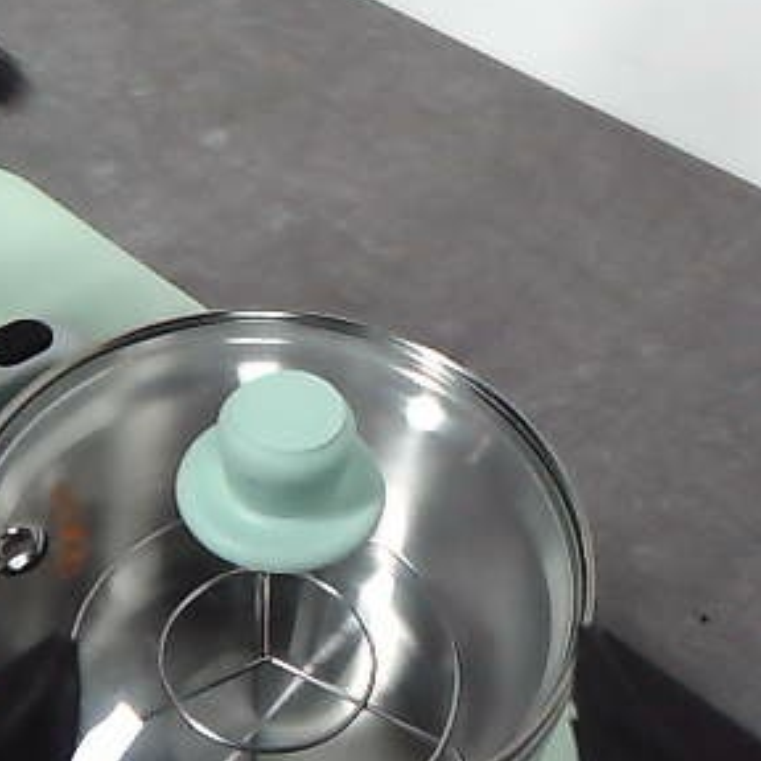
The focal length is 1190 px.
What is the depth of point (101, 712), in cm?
30.3
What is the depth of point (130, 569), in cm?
34.0
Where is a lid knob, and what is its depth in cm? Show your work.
Position in the image: (278, 482)
Endpoints: (233, 392), (315, 567)
Span in the image = √((315 - 233)² + (567 - 392)²) = 193 px
Real span ≈ 4.4 cm
Depth = focal length × real span / span in the image = 1190 × 4.4 / 193 = 27.1 cm
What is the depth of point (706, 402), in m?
0.556
